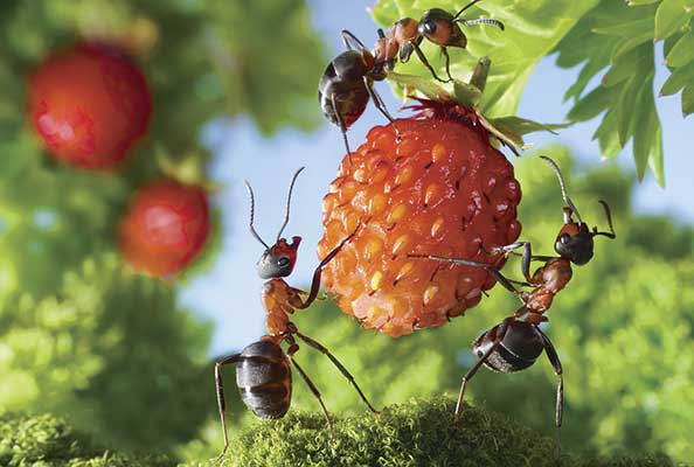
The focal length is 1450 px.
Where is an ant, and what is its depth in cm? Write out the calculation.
Pixel: (269, 352)
Edges: (217, 459), (302, 167)
Apparent span = sqrt((302 - 217)^2 + (459 - 167)^2) = 304 px
Actual span: about 1.1 cm
Distance from the camera = focal length * actual span / apparent span = 1450 * 1.1 / 304 = 5.2 cm
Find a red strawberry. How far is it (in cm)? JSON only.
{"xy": [418, 218], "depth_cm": 5.7}
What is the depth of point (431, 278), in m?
0.057
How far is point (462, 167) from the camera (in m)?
0.058
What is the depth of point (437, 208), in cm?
5.8
